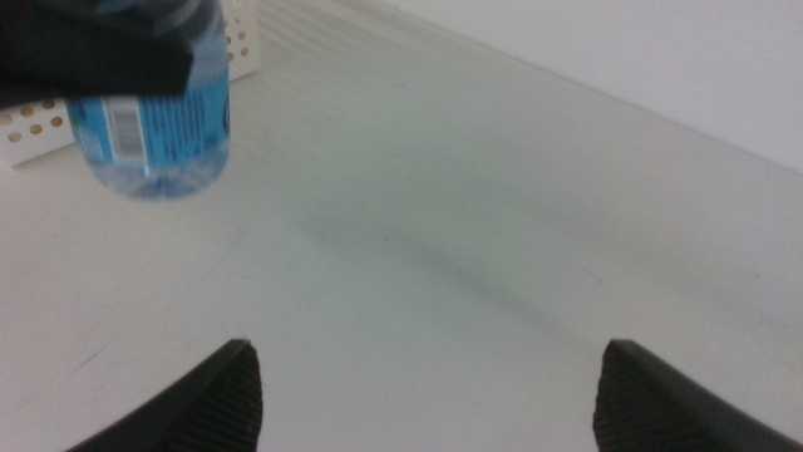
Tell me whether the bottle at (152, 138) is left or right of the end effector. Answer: Left.
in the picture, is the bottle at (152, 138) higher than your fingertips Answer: Yes.
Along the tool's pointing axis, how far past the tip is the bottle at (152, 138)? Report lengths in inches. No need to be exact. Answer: Around 5 inches forward.
